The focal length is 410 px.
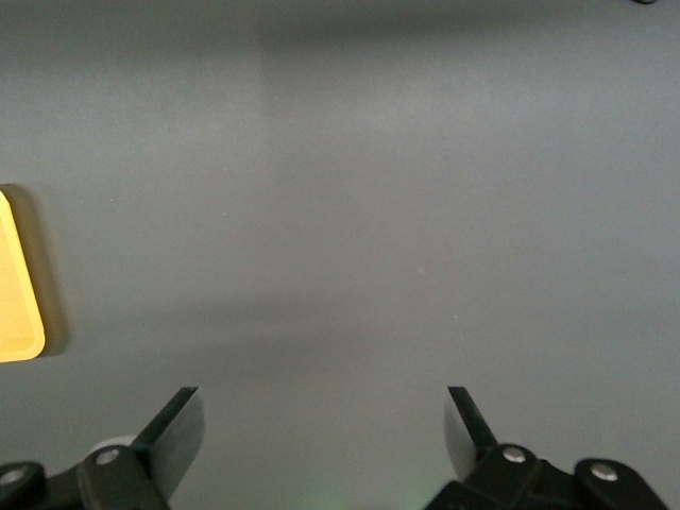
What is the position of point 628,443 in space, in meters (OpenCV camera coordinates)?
(0.447, 0.293, 0.637)

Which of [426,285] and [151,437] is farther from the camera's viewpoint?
[426,285]

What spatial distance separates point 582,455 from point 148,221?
0.76 m

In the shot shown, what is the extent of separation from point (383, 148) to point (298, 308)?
0.26m

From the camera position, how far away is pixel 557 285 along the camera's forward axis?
0.59 metres

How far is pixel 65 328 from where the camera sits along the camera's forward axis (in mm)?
626

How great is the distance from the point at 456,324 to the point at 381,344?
4.49 inches

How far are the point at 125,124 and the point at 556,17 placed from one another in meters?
0.59

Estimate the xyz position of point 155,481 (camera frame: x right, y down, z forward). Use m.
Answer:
(-0.054, 0.064, 0.117)

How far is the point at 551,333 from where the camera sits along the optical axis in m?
0.61

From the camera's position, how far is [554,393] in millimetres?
625

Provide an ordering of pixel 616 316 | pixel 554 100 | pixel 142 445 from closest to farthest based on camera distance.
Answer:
1. pixel 142 445
2. pixel 554 100
3. pixel 616 316

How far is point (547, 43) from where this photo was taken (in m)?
0.53

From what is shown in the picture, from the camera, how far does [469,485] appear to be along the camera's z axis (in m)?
0.09

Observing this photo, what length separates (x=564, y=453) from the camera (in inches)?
25.31

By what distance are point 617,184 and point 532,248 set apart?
14.2 cm

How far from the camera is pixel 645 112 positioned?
1.784ft

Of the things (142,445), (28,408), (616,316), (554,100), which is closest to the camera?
(142,445)

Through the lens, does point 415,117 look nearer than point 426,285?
Yes

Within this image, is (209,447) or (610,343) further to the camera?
(209,447)

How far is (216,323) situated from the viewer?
618 mm

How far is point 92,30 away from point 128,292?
363mm

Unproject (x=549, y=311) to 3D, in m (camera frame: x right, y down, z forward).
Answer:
(0.304, 0.081, 0.600)
